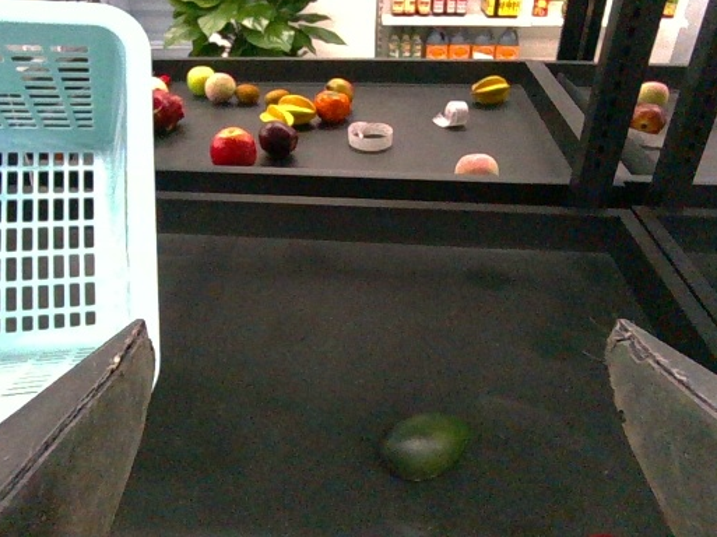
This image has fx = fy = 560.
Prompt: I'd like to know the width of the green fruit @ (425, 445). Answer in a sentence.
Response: The true width of the green fruit @ (425, 445) is 79 mm.

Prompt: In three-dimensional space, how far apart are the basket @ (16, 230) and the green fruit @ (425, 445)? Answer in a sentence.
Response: The real-world distance between the basket @ (16, 230) and the green fruit @ (425, 445) is approximately 433 mm.

